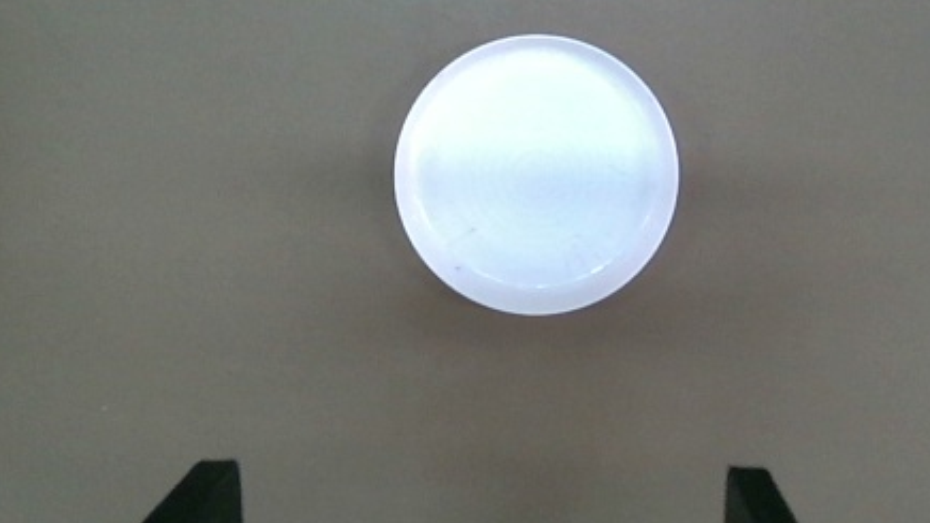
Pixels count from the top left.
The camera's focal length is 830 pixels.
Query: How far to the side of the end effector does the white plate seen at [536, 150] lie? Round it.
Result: 0.01 m to the right.
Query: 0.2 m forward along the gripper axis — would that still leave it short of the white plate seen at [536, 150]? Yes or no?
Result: yes
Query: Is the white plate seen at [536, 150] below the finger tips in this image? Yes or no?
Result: No.
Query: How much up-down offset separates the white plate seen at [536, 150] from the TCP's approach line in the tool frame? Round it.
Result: Go 0.04 m up.
